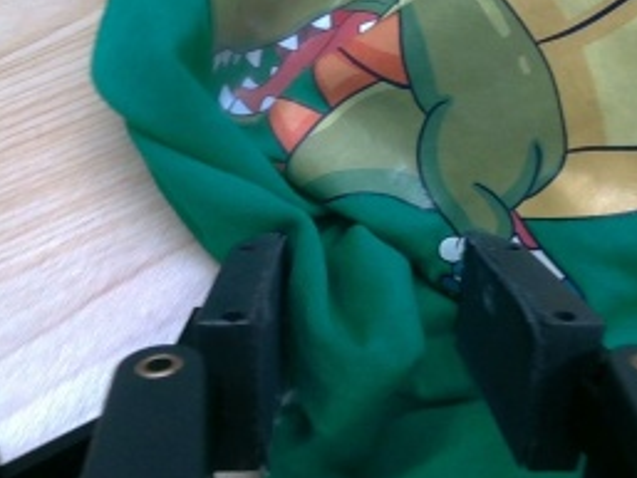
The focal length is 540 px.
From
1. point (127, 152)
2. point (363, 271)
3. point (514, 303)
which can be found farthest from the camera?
point (127, 152)

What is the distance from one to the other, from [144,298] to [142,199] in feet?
0.083

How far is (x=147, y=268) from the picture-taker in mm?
114

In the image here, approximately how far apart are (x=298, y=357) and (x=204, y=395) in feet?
0.102

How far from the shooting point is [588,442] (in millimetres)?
67

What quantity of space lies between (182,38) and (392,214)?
0.179 ft

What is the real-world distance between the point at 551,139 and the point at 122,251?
0.314 feet

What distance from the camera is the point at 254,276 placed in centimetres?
8.1

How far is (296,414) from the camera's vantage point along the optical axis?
0.086 m

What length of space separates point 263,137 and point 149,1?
0.035m

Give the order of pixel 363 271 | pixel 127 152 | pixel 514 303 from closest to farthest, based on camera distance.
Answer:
pixel 514 303
pixel 363 271
pixel 127 152

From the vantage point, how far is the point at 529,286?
0.077 meters

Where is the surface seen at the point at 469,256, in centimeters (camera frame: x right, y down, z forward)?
(2.6, 0.3, 9.1)

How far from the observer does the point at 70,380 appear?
0.101 m

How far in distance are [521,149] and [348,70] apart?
4.2 cm

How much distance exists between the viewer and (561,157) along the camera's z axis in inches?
4.57

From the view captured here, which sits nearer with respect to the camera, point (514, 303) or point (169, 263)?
point (514, 303)

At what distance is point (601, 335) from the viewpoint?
0.068 metres

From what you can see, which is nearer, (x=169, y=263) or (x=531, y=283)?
(x=531, y=283)

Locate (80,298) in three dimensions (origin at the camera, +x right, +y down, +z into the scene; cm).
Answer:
(-4.9, 1.2, 11.0)

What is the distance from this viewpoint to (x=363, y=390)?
8.5 cm

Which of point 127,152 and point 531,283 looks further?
point 127,152

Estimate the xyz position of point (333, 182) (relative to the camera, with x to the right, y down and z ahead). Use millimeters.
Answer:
(3, -11, 105)
